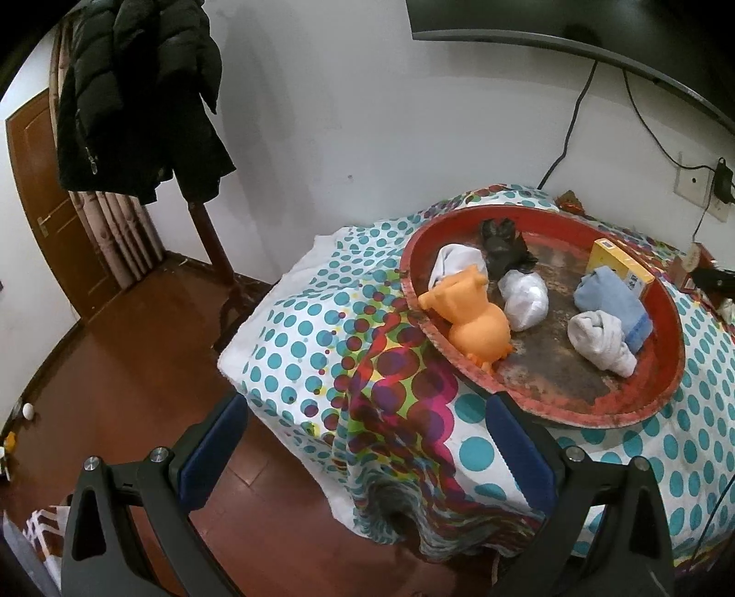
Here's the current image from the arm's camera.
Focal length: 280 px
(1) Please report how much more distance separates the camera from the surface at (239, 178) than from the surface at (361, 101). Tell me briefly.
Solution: Around 37.2 centimetres deeper.
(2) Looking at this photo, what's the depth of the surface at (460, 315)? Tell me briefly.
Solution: 18.5 centimetres, roughly.
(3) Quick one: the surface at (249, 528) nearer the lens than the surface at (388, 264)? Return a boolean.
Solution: False
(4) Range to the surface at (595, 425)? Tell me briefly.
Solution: Somewhere near 11.9 centimetres.
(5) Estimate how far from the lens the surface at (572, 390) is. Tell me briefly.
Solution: 17.6 centimetres from the camera.
